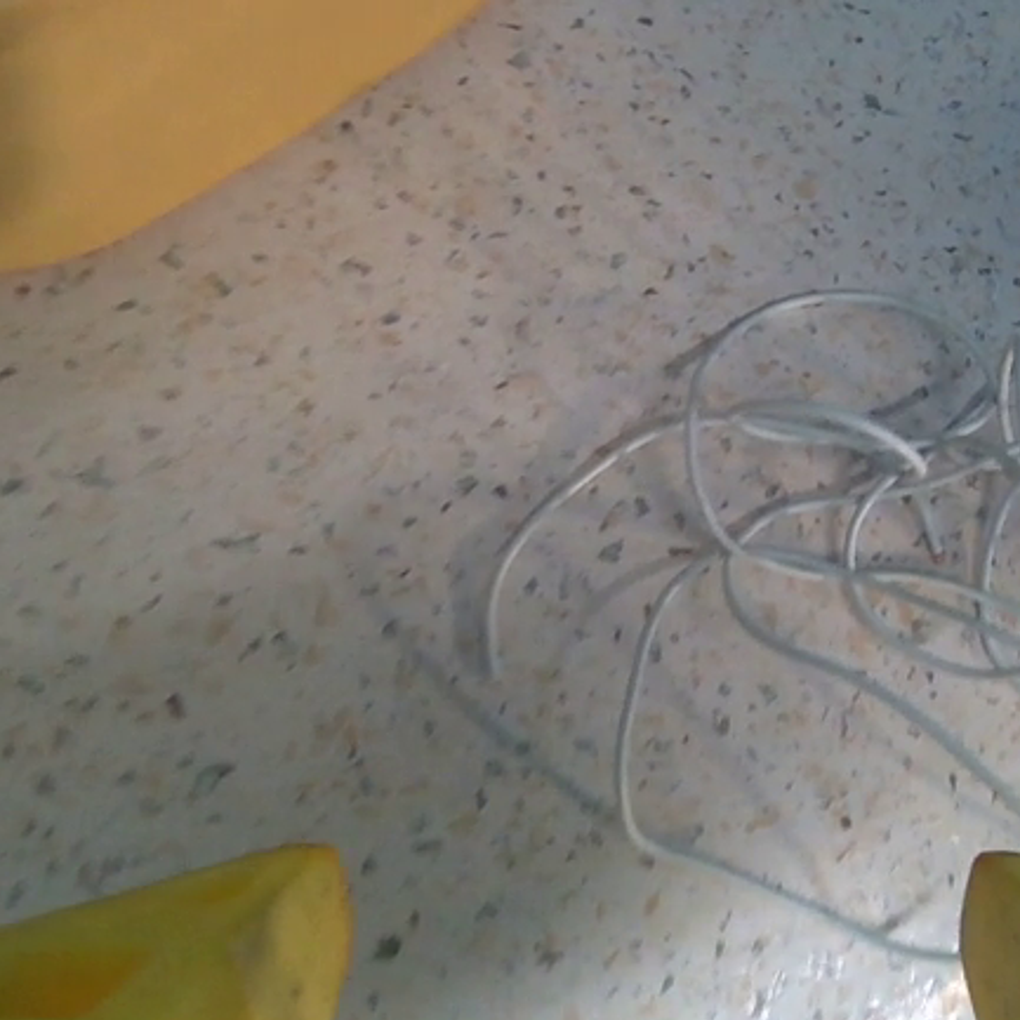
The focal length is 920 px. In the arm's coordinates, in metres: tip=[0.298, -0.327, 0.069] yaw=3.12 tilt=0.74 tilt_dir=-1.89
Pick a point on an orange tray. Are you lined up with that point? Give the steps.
Orange tray: pixel (100, 95)
Going straight down, the gripper lands at: (564, 856)
Error right in the picture ≈ -0.065 m
Error up in the picture ≈ 0.090 m
Picture right, in the arm's axes = (cos(yaw), sin(yaw)) = (cos(3.12), sin(3.12)) = (-1.000, 0.022)
Picture up, in the arm's axes = (-sin(yaw), cos(yaw)) = (-0.022, -1.000)
Move = error right × picture right + error up × picture up = -0.065 × (-1.000, 0.022) + 0.090 × (-0.022, -1.000) = (0.063, -0.091) m
Target = tip + move = (0.298, -0.327) + (0.063, -0.091) = (0.361, -0.418) m
Distance to move = √(0.063² + (-0.091)²) = 0.111 m
Lined up (within 0.02 m)? 0.111 ≥ 0.02, so no
